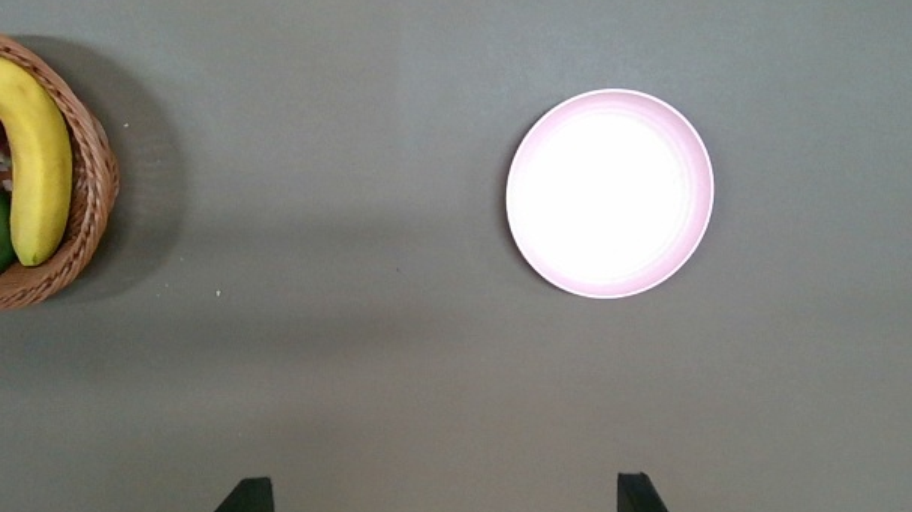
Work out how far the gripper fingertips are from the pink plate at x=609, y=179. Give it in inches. Close to 17.6 in.
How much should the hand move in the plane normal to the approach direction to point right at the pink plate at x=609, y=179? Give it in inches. It's 5.3 in right and 4.1 in up.
